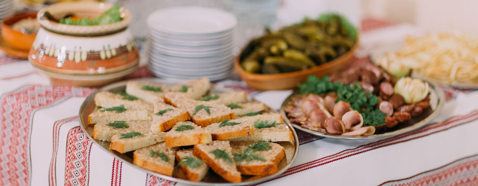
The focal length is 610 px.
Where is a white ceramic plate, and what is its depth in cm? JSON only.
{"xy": [191, 20], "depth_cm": 148.7}
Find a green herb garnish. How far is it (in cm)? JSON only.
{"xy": [347, 96], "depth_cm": 122.4}
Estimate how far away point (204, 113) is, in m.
1.118
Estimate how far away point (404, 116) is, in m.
1.202
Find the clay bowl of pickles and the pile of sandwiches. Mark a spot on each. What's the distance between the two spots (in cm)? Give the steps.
Clay bowl of pickles: at (298, 53), depth: about 139.5 cm
Pile of sandwiches: at (191, 130), depth: about 105.2 cm
Difference in the image plane: about 26.5 cm
Depth difference = 139.5 - 105.2 = 34.3 cm
Distance = sqrt(difference in the image plane^2 + depth difference^2) = sqrt(26.5^2 + 34.3^2) = 43.3 cm
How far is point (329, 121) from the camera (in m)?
1.143
